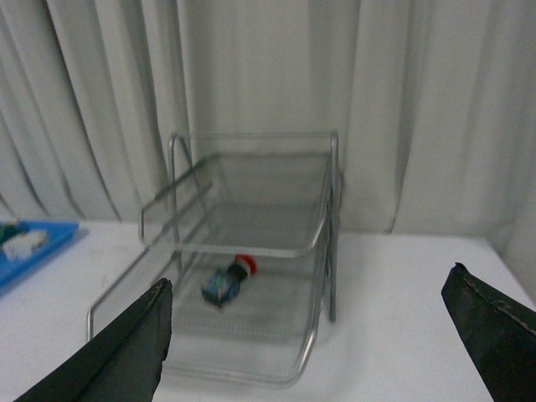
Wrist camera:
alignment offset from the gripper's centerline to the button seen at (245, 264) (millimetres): left: 40 / down: 235
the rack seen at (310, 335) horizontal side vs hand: right
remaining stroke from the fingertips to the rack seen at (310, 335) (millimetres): 151
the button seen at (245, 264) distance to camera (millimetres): 466
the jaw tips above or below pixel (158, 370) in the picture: above
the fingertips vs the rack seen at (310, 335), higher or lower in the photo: higher
